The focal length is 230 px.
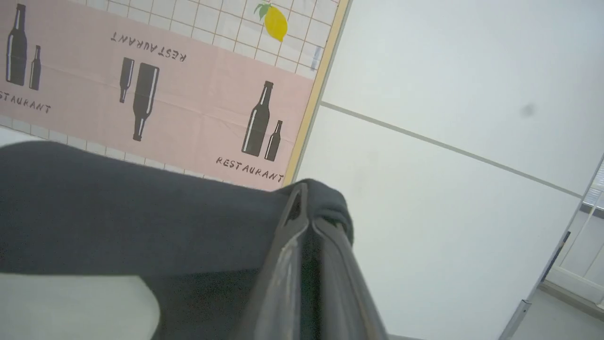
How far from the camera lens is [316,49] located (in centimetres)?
54.7

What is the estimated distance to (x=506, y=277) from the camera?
863mm

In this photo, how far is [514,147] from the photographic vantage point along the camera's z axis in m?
0.722

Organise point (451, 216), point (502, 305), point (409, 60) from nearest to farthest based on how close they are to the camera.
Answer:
1. point (409, 60)
2. point (451, 216)
3. point (502, 305)

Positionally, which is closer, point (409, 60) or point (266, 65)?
point (266, 65)

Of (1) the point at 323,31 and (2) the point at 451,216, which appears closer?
(1) the point at 323,31

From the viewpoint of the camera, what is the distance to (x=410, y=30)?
0.614 m

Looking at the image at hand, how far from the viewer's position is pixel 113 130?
1.817 ft

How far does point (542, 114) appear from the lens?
703 mm

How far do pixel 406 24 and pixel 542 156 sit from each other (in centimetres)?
63.5

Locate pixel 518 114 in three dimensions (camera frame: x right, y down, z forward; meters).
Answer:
(0.674, -0.170, 0.697)

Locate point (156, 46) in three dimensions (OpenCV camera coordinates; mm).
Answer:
(-330, -280, 517)

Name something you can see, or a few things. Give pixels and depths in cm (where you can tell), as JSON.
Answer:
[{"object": "garment", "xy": [118, 207]}, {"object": "plain white wall", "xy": [448, 189], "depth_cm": 74.9}]

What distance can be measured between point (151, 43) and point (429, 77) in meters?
0.714

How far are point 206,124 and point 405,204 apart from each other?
0.639 m

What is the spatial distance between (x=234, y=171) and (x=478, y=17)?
78.9cm

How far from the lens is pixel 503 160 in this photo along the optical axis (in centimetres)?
72.8

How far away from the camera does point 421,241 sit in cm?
79.6
